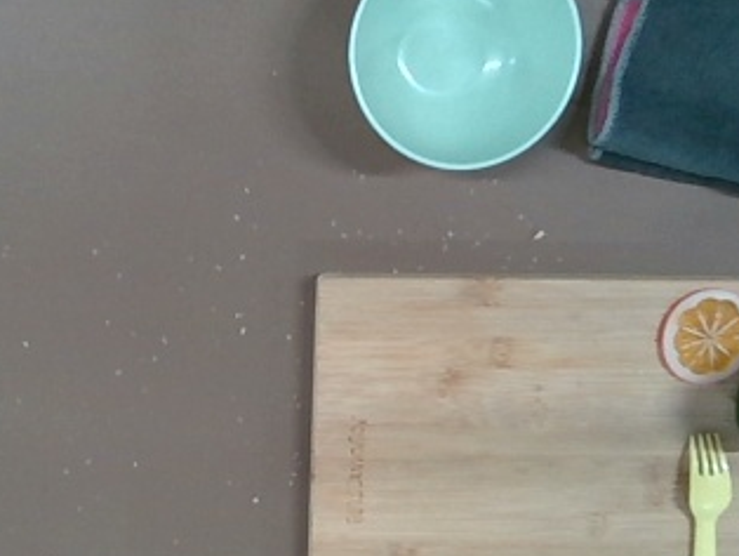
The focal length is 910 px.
Looking through the camera, the spot at (601, 413) is about 570 mm away.
The camera is separated from the spot at (657, 20) by 522 mm.
The straight-line distance between the spot at (443, 387) and the spot at (657, 20) is 238 mm.
The distance from the spot at (601, 413) to the spot at (295, 276) is 202 mm.
Taking depth into account, the spot at (483, 243) and the spot at (373, 427) are 128 mm apart.
Seen from the camera, the spot at (373, 427) lies at a depth of 553 mm.
Relative to the camera, the spot at (295, 276) sits at a depth of 541 mm.
Seen from the camera, the spot at (483, 243) lies at a depth of 553 mm.
